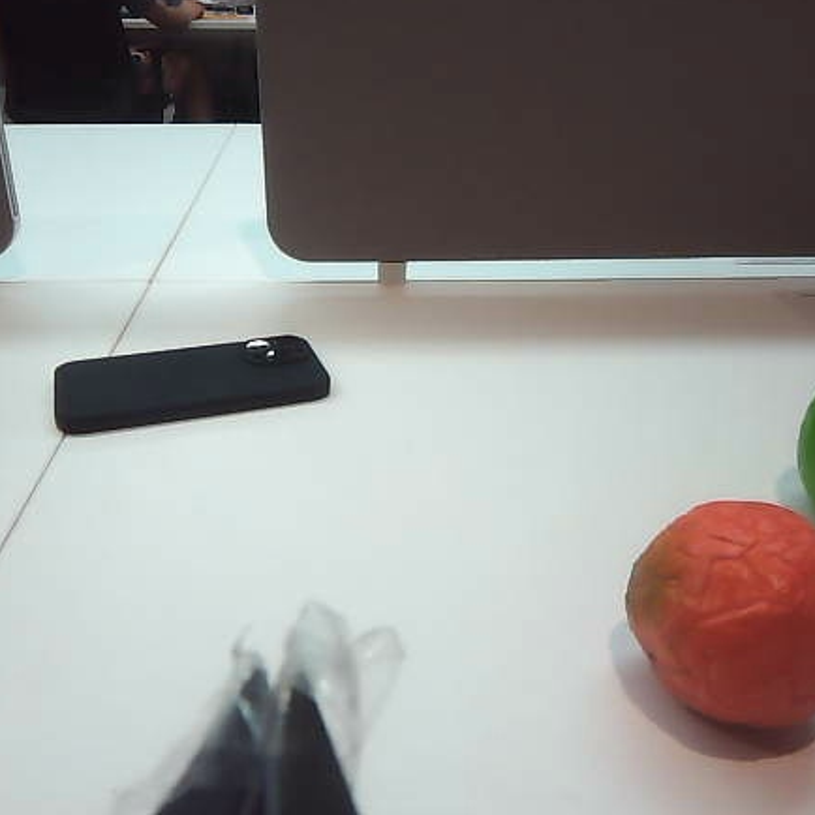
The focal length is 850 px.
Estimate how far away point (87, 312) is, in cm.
65.0
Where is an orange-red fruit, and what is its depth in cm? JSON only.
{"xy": [750, 615], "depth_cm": 26.7}
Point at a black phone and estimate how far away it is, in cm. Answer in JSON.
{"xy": [194, 382], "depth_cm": 51.8}
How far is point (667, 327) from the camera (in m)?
0.622
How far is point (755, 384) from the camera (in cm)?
54.1
